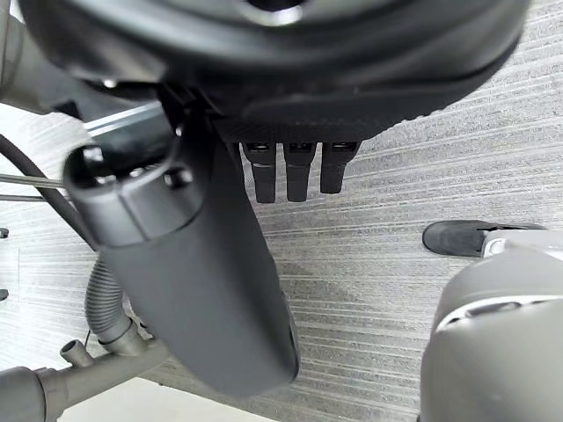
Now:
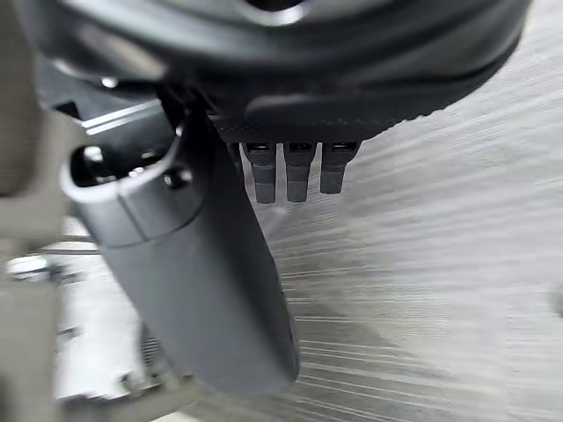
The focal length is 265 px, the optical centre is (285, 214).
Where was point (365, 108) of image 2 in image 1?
on the gripper
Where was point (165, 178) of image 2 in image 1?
on the gripper
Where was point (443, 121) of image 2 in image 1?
hidden
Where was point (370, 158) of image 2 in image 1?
hidden
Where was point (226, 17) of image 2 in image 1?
on the gripper
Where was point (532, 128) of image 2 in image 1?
[517, 93]
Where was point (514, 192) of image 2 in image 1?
[491, 156]
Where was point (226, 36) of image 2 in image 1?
on the gripper
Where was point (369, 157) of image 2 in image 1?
hidden
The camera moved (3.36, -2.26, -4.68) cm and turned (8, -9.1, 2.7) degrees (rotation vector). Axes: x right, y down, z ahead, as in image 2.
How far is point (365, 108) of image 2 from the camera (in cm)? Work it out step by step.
In image 1: it moves with the camera, so can't triangulate
Estimated depth ≈ 6.1 cm
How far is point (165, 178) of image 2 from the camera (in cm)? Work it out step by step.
In image 1: it moves with the camera, so can't triangulate
Estimated depth ≈ 4.7 cm
